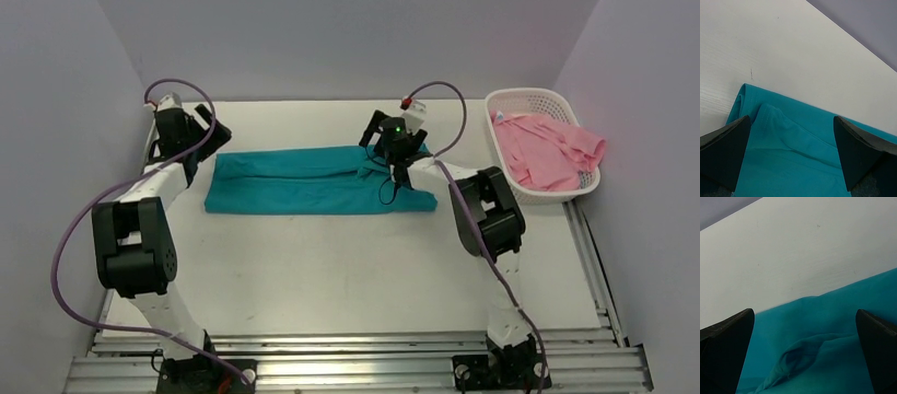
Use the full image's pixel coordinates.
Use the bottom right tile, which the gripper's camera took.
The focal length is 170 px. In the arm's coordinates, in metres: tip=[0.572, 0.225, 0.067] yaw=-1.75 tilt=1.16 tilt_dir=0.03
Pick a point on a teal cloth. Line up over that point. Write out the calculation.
Teal cloth: pixel (810, 352)
Going straight down, the gripper lands at: (819, 315)
Error right in the image ≈ -0.007 m
Error up in the image ≈ -0.038 m
Image right, in the arm's axes = (cos(yaw), sin(yaw)) = (cos(-1.75), sin(-1.75)) = (-0.178, -0.984)
Image up, in the arm's axes = (-sin(yaw), cos(yaw)) = (0.984, -0.178)
Move = error right × image right + error up × image up = -0.007 × (-0.178, -0.984) + (-0.038) × (0.984, -0.178) = (-0.036, 0.014) m
New position = tip + move = (0.572, 0.225) + (-0.036, 0.014) = (0.536, 0.239) m
Distance to move = √((-0.036)² + 0.014²) = 0.039 m
Lined up to begin with (within 0.02 m)? 0.039 ≥ 0.02, so no
